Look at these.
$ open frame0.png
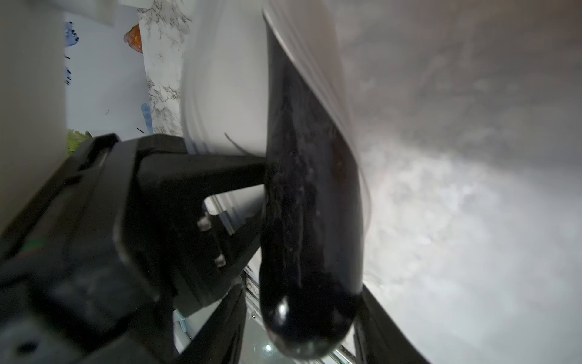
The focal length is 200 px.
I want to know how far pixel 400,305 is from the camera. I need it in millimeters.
189
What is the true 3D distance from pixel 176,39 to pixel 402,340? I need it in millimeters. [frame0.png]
425
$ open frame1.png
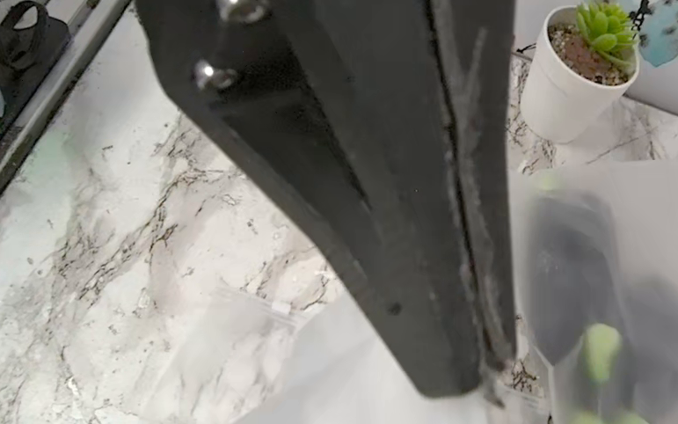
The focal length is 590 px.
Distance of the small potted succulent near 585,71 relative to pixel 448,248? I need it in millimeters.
449
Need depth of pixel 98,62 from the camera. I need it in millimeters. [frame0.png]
411
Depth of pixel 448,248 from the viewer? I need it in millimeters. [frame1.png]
77
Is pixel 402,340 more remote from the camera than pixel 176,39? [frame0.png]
No.
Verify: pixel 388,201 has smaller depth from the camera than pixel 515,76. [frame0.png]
No.
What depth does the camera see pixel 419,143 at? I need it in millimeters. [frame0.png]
152
